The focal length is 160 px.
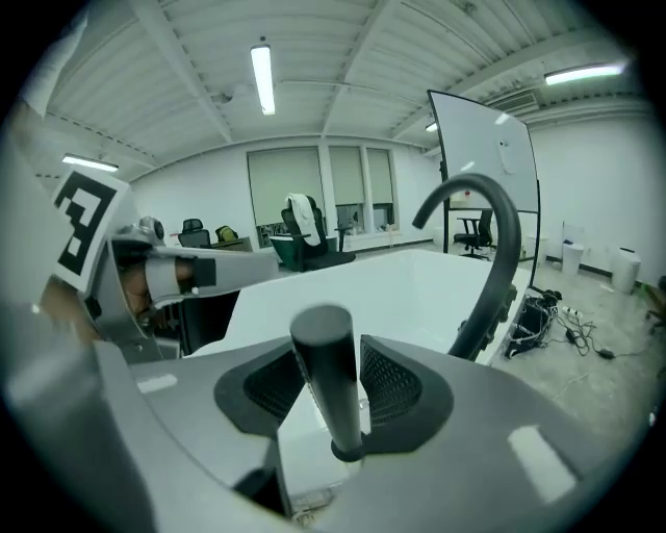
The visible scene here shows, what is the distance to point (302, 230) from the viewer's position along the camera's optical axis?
5.484 ft

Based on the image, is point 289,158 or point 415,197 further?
point 415,197

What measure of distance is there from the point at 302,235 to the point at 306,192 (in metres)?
2.333

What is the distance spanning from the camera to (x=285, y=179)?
3075mm

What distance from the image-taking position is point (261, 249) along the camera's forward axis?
10.795 feet

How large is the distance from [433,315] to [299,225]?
4.793 ft

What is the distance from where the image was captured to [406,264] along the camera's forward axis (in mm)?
977

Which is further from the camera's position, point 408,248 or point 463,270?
point 408,248

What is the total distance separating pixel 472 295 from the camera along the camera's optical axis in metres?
0.622

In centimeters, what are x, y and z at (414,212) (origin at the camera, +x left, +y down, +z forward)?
(-210.9, -126.5, 376.5)

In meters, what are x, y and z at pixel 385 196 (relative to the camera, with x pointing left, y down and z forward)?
(-1.294, -1.632, 3.688)

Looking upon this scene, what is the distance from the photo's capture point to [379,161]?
11.285 ft

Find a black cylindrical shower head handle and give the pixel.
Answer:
(325,358)

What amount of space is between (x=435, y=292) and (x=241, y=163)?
12.677 ft

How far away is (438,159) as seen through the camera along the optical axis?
346.1cm

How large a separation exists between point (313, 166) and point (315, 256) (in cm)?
243.9

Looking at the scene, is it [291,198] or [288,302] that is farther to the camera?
[291,198]

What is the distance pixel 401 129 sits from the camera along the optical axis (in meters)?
2.670
